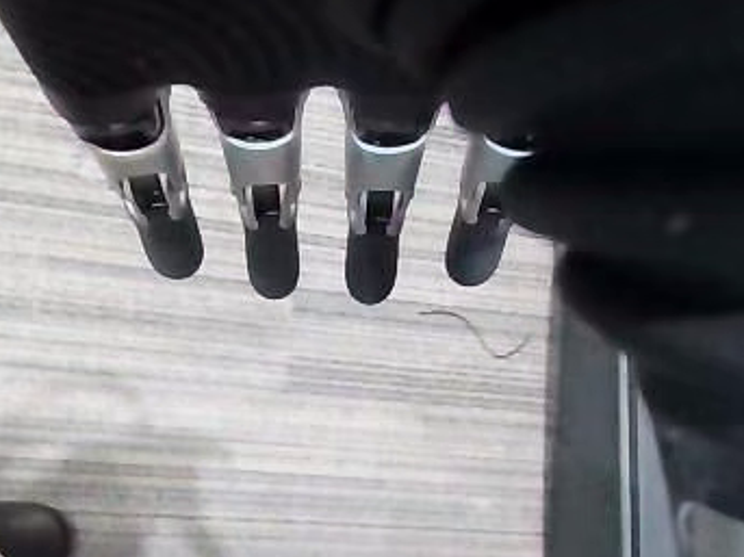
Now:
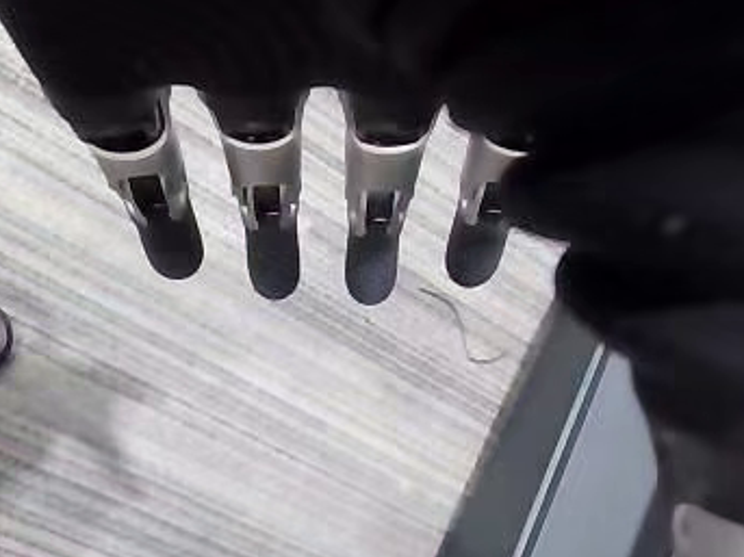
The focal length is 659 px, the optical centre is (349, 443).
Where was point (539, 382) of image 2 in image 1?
[573, 352]
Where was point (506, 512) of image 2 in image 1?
[595, 499]
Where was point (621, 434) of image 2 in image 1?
hidden
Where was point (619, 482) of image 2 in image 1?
hidden
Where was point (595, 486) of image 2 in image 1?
hidden
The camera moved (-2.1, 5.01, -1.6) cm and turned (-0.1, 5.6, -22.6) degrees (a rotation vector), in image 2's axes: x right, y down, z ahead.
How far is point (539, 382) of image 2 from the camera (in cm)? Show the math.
Same point in image 1: (573, 352)
Lens distortion: small
Without the rotation = (573, 352) rotated by (0.1, -5.6, 22.6) degrees = (522, 432)
Shift in y = 432 - 382 = 50 px
Pixels from centre = 432 - 443 = -11 px
Depth = (focal length * move down - pixels from centre * move ahead) / shift = (659 * 5.01 - (-11) * (-1.6)) / 50 = (3301.59 - 17.6) / 50 = 3283.99 / 50 = 65.7 cm
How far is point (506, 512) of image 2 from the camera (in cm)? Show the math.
Same point in image 1: (595, 499)
Lens distortion: small
Without the rotation = (595, 499) rotated by (0.1, -5.6, 22.6) degrees = (487, 572)
Shift in y = 572 - 512 = 60 px
Pixels from centre = 572 - 443 = 129 px
Depth = (focal length * move down - pixels from centre * move ahead) / shift = (659 * 5.01 - 129 * (-1.6)) / 60 = (3301.59 - (-206.4)) / 60 = 3507.99 / 60 = 58.5 cm
